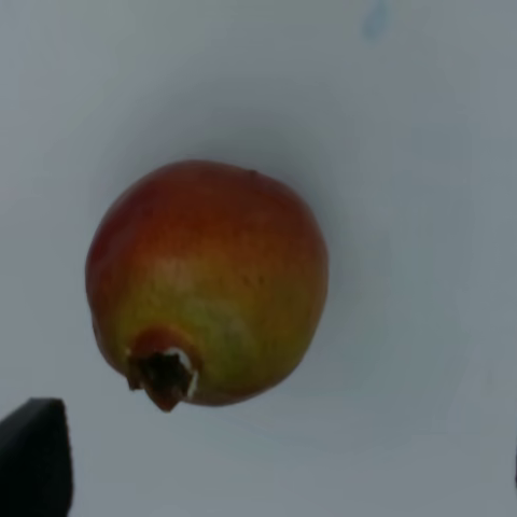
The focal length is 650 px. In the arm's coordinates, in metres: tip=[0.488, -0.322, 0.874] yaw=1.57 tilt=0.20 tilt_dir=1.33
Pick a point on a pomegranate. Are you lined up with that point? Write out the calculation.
Pomegranate: pixel (208, 282)
Where the gripper would land: (241, 271)
Offset right in the image ~ -0.010 m
Offset up in the image ~ -0.002 m
Image right, in the arm's axes = (cos(yaw), sin(yaw)) = (cos(1.57), sin(1.57)) = (0.001, 1.000)
Image up, in the arm's axes = (-sin(yaw), cos(yaw)) = (-1.000, 0.001)
Move = offset right * image right + offset up * image up = -0.010 * (0.001, 1.000) + (-0.002) * (-1.000, 0.001) = (0.002, -0.010) m
Target = tip + move = (0.488, -0.322) + (0.002, -0.010) = (0.490, -0.332) m
Distance to move = sqrt(0.002**2 + (-0.010)**2) = 0.010 m
Lined up (within 0.02 m)? 0.010 < 0.02, so yes
